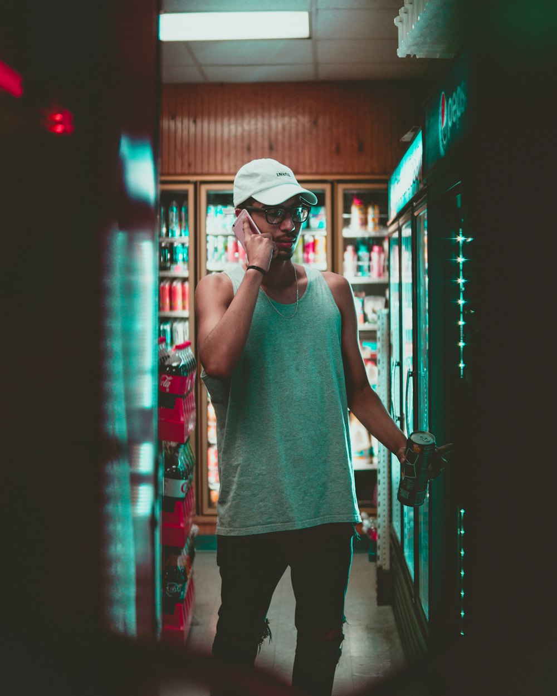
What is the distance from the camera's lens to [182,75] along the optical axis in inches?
181

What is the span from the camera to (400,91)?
4.72 m

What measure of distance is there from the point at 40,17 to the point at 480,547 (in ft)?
5.07

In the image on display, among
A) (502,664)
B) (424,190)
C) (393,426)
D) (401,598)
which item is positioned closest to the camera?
(502,664)

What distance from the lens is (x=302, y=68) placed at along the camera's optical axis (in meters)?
4.51

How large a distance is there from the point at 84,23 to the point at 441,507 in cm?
198

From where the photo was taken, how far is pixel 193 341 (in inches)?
188

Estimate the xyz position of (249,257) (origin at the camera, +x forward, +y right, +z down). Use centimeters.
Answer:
(158, -8, -24)

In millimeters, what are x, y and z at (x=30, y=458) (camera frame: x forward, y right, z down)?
(1226, -511, 228)

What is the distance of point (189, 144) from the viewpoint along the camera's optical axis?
478cm

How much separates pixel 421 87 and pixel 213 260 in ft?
7.06

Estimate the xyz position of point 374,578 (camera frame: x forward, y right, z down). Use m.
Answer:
(3.88, 0.62, 1.51)

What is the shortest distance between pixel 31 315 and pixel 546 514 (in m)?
1.25

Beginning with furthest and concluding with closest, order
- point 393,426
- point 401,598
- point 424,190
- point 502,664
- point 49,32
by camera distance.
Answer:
point 401,598 → point 424,190 → point 393,426 → point 502,664 → point 49,32

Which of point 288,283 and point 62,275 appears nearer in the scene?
point 62,275

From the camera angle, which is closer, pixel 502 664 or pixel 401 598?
pixel 502 664

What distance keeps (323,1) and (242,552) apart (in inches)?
131

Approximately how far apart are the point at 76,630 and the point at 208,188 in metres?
3.88

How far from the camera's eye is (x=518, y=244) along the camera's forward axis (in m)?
1.47

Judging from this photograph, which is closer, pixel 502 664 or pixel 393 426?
pixel 502 664

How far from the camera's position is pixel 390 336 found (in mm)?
3664

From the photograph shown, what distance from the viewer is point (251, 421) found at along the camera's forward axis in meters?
1.56

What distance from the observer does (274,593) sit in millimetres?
3668
